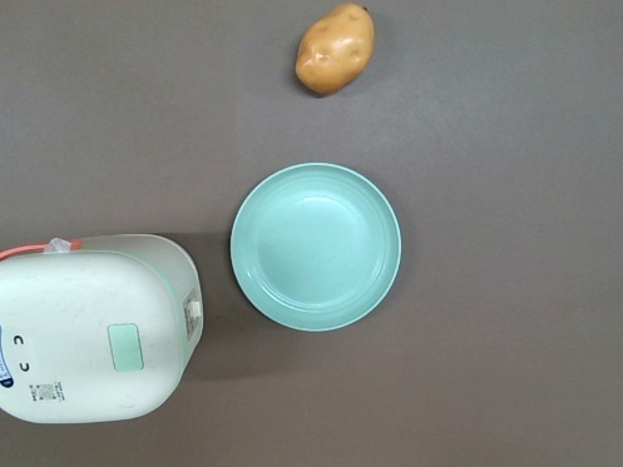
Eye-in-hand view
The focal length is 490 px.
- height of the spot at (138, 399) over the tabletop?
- 18.3 centimetres
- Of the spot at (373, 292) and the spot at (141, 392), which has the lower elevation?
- the spot at (373, 292)
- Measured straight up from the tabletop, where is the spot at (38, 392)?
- 18.6 centimetres
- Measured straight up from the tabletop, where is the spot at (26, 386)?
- 18.6 centimetres
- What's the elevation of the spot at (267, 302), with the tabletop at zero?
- 1.5 centimetres
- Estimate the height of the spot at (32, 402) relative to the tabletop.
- 18.5 centimetres
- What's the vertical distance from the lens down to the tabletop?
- 58.4 centimetres
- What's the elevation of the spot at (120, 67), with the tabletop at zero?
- 0.0 centimetres
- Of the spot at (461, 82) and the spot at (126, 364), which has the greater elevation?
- the spot at (126, 364)
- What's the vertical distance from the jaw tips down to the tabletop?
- 44.9 centimetres
